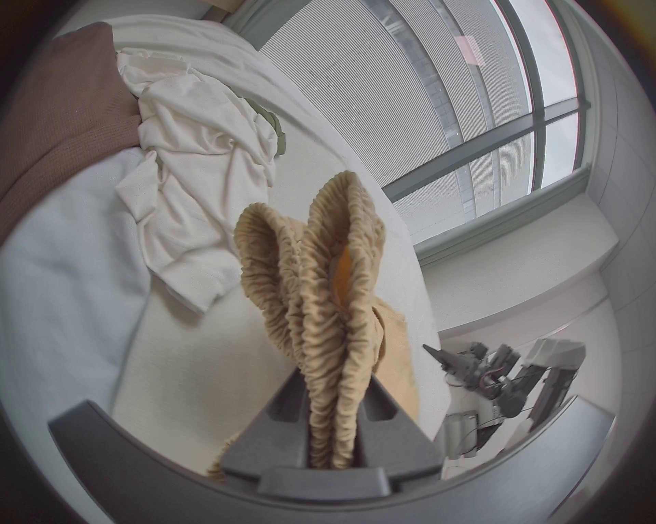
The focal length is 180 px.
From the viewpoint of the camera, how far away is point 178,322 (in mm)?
98

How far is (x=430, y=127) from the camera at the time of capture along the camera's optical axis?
94.5 cm

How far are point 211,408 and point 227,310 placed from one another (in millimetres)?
78

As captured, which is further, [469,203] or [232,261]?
[469,203]

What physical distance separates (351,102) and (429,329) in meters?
1.346

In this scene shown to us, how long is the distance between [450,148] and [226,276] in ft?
5.464

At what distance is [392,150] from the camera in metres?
1.114

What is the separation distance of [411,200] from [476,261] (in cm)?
109.1

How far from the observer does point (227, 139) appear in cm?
12.7

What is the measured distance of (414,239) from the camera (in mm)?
1729

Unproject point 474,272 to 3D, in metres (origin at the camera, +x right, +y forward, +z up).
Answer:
(1.610, 1.583, -0.110)

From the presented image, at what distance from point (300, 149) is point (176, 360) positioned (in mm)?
405

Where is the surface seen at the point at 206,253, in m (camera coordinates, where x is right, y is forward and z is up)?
(-0.090, 0.116, 0.006)

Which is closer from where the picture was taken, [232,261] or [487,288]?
[232,261]

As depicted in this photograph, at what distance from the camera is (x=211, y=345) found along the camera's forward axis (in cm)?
11.2

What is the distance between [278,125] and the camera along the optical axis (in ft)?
0.791

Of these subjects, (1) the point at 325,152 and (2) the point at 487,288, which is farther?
(2) the point at 487,288

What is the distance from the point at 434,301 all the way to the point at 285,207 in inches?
81.61

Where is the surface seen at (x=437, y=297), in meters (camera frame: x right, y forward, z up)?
(1.251, 1.782, -0.400)

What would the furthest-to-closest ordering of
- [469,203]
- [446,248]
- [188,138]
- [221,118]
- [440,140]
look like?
[446,248] → [469,203] → [440,140] → [221,118] → [188,138]

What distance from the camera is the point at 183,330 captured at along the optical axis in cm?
9.9

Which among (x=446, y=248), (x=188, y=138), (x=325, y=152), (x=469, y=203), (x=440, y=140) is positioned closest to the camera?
(x=188, y=138)

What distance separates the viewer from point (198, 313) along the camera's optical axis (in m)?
0.113
